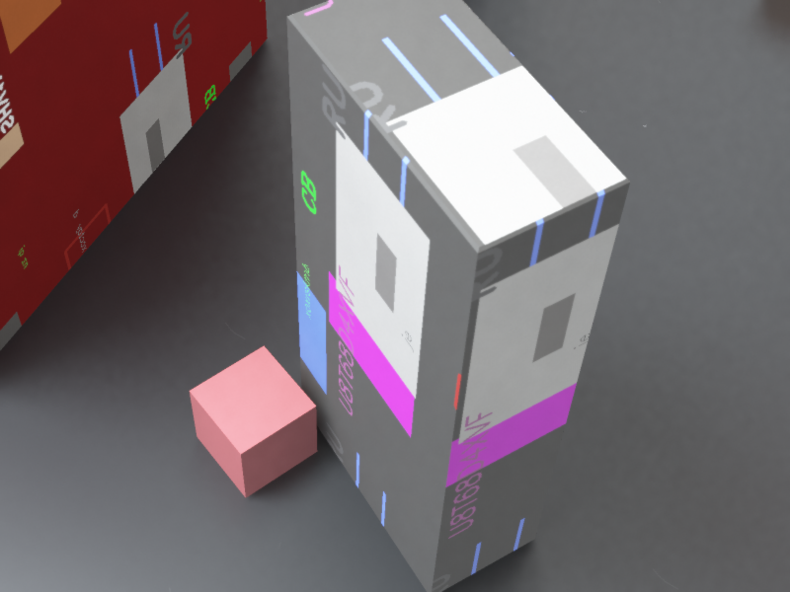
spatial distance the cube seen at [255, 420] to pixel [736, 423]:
6.7 in.
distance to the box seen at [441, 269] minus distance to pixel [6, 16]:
-3.8 in.
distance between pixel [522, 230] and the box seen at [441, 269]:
1.0 in.
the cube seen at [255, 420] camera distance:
17.0 in.
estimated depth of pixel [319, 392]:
17.4 in.
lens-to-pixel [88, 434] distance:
18.1 in.
